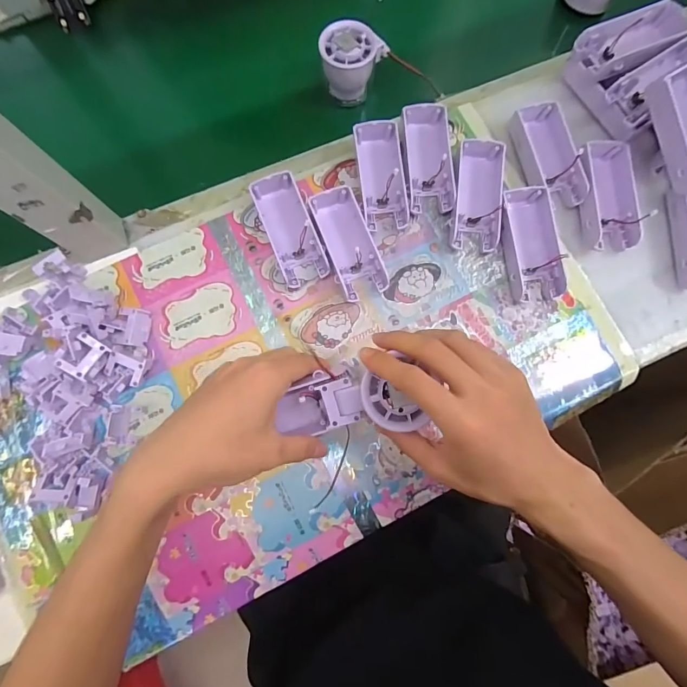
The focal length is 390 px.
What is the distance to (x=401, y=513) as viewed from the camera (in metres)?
0.36

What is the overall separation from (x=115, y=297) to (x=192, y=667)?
0.96 metres

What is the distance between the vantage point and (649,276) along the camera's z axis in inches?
15.48

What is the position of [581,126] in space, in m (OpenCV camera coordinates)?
(0.258, -0.236, 0.421)

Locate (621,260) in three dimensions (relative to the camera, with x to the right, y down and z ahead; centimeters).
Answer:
(28.0, -8.3, 39.2)

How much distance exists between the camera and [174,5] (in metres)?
0.51

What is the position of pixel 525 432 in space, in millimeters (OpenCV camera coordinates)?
(115, 56, 244)

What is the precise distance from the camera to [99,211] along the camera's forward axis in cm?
34.8

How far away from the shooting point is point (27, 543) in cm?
33.9

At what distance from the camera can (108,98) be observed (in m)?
0.54

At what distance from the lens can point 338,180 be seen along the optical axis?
1.322 feet

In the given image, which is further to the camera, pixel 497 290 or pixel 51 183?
pixel 497 290

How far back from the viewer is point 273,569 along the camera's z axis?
34.7 cm

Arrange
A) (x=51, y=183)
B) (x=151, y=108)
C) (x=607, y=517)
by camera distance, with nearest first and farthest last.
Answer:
(x=607, y=517), (x=51, y=183), (x=151, y=108)

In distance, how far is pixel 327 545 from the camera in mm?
353

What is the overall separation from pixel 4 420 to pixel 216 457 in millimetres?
264

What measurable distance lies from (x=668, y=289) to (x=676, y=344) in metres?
0.06

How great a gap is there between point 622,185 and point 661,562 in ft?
1.12

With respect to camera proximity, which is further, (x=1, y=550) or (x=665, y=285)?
(x=665, y=285)

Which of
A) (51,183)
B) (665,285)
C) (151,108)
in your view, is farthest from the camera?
(151,108)

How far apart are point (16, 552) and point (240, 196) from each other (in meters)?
0.38

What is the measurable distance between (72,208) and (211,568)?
0.32 meters

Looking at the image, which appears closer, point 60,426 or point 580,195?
point 60,426
